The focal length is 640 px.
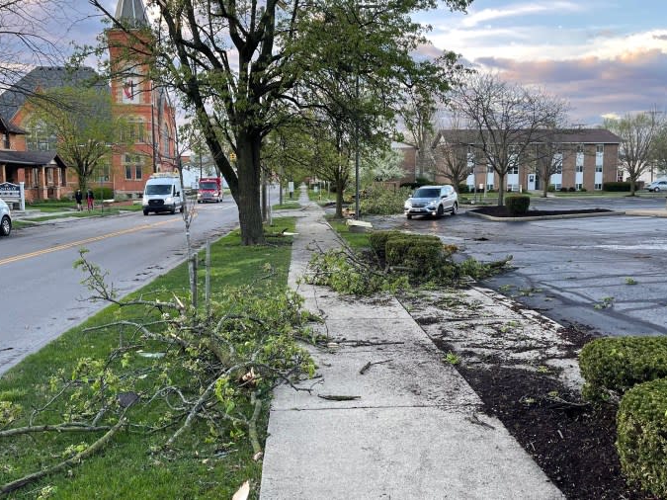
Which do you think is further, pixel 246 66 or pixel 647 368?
pixel 246 66

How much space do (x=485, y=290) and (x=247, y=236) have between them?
32.6ft

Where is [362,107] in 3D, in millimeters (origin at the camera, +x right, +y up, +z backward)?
(726, 3623, -16274)

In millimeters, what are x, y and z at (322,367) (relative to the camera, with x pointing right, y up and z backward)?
(-103, -1108, -6066)

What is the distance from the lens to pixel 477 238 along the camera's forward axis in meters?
21.5

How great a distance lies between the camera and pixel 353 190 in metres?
49.9

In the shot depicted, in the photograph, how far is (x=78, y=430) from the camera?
4434mm

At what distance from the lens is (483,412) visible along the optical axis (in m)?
4.76

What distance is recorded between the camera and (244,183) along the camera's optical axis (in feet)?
62.8

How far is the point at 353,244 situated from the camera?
18820 millimetres

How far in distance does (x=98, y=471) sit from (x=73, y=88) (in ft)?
166

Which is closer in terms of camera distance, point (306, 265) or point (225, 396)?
point (225, 396)

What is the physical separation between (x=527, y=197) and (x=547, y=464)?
30634 mm

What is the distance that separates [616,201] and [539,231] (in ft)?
105

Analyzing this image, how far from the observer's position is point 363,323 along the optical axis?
805cm

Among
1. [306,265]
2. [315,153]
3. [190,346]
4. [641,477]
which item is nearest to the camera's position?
[641,477]

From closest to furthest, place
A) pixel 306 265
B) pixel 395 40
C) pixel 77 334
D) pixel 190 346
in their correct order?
pixel 190 346 → pixel 77 334 → pixel 306 265 → pixel 395 40

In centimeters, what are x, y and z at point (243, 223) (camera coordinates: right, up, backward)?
(-272, 79, -1933)

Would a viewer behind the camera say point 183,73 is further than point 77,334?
Yes

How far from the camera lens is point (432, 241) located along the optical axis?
1182 cm

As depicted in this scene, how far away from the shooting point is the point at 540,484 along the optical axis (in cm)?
359

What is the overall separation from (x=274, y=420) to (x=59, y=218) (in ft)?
114

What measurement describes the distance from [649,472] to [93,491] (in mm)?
2947
